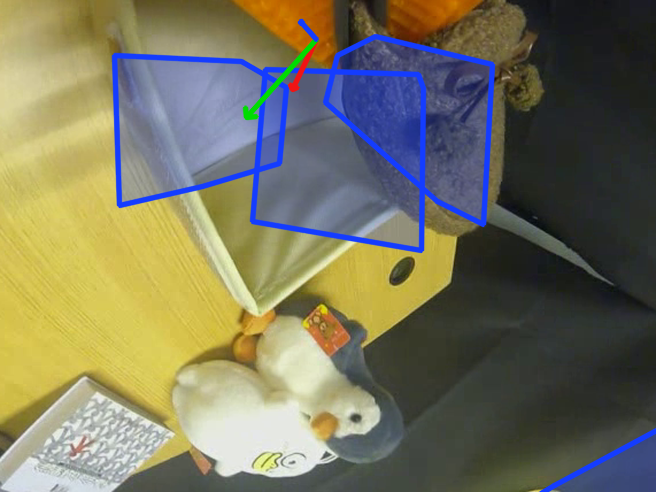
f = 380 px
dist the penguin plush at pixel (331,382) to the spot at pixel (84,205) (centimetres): 29.9
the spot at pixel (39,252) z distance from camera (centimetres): 24.7
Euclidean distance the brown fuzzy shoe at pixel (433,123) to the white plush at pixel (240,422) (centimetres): 37.5
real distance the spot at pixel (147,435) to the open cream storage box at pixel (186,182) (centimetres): 43.7
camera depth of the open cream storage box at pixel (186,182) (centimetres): 13.2
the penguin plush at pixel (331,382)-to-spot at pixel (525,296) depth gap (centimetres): 39.7
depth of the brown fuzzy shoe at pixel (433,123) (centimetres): 12.1
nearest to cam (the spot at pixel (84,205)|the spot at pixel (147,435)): spot at pixel (84,205)
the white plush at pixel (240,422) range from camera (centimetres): 35.2
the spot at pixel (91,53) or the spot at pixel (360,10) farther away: spot at pixel (91,53)
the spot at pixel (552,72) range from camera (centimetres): 58.5
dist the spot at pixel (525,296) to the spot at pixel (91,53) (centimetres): 89.0
